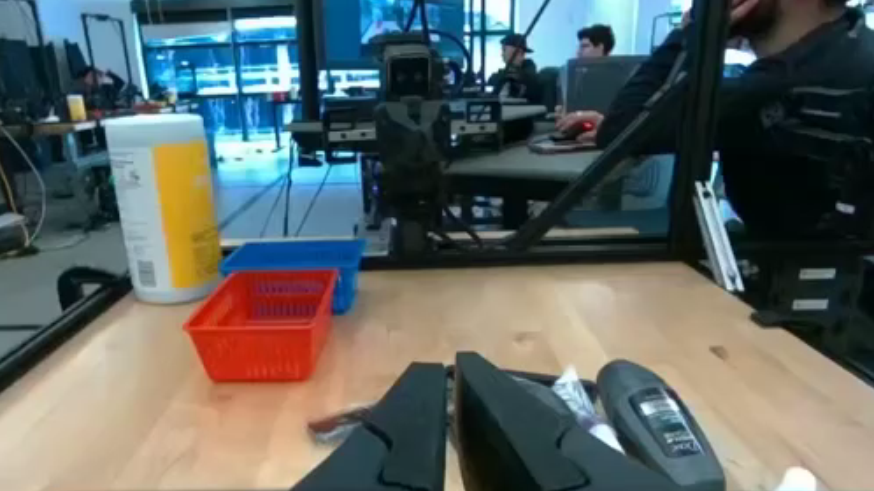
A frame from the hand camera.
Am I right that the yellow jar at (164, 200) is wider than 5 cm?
Yep
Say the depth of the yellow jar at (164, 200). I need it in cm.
63.5 cm
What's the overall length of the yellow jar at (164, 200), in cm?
21.6 cm
